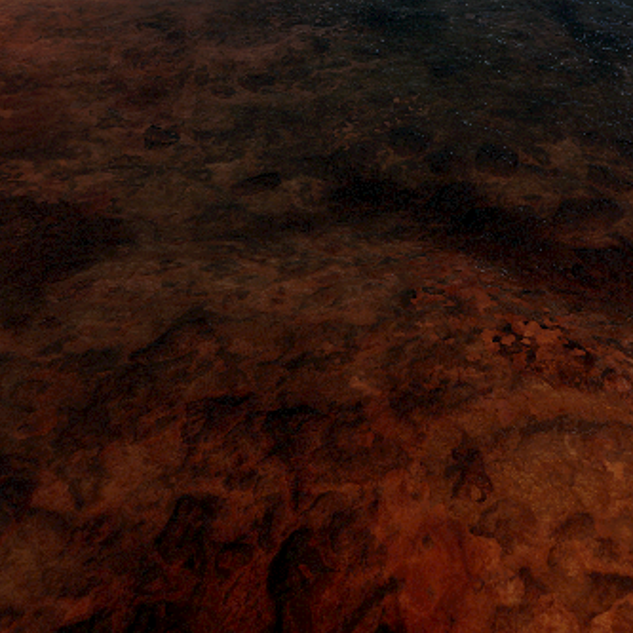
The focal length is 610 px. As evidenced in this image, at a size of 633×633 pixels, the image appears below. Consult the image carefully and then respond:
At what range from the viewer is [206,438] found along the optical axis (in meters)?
1.67

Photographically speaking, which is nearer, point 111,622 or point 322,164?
point 111,622

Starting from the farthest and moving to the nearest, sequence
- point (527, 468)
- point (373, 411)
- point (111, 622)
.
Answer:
1. point (373, 411)
2. point (527, 468)
3. point (111, 622)

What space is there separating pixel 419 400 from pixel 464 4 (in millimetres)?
3707

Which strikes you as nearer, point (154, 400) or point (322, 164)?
point (154, 400)

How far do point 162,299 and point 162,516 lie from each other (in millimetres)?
750

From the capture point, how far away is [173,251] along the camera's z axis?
7.63 ft

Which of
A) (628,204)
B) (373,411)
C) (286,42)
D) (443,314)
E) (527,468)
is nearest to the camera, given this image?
(527,468)

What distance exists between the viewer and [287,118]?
3050mm

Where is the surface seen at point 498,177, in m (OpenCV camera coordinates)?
(0.81, -0.62, 2.57)

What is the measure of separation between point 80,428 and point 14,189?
1425 millimetres

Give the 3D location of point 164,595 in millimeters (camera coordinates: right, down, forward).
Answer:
(-312, 590, 1453)

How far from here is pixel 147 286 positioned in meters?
2.13

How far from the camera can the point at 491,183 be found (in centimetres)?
254

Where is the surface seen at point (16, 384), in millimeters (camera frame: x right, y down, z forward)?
(-798, 170, 1825)

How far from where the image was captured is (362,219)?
252cm

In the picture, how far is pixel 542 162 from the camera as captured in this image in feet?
8.56

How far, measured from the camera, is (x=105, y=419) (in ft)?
5.64

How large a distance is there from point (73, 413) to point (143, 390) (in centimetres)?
18

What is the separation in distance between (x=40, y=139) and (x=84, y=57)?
93cm

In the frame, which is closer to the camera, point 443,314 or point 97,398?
point 97,398

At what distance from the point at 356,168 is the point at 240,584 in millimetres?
1852

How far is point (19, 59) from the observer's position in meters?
3.58
